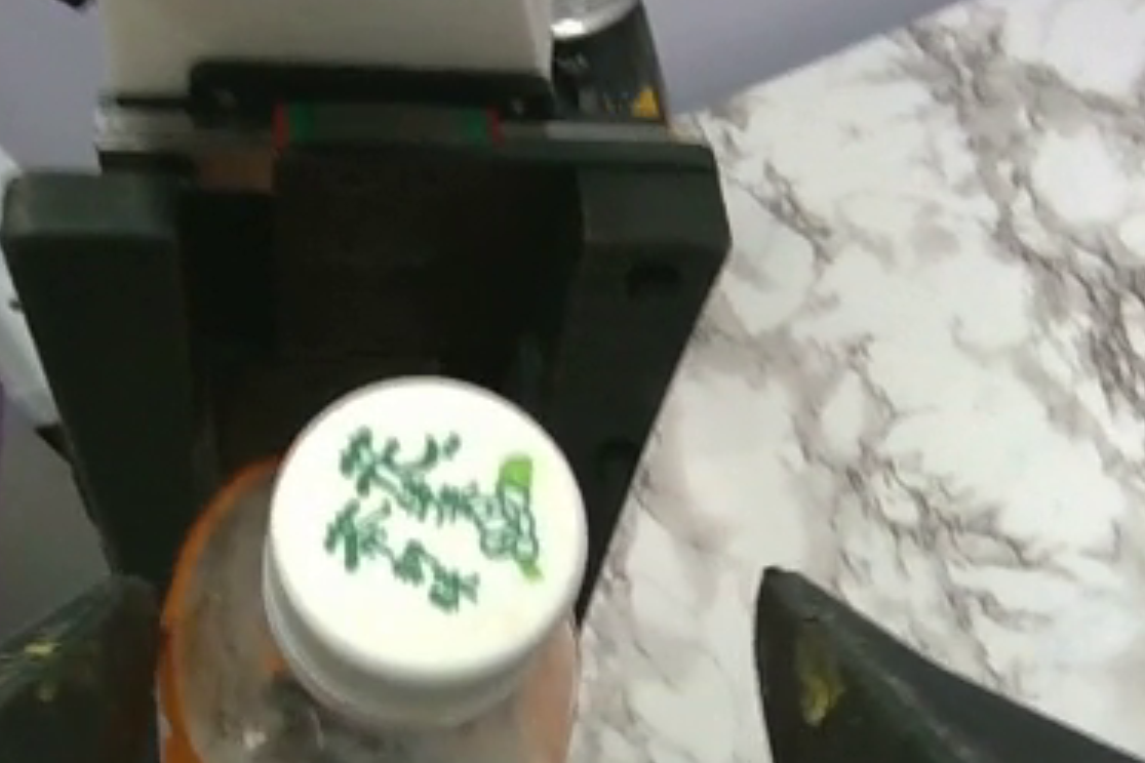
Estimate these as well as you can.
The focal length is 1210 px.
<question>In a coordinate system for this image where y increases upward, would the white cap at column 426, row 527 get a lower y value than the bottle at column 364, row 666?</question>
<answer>no</answer>
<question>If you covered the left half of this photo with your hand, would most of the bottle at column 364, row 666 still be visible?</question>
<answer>no</answer>
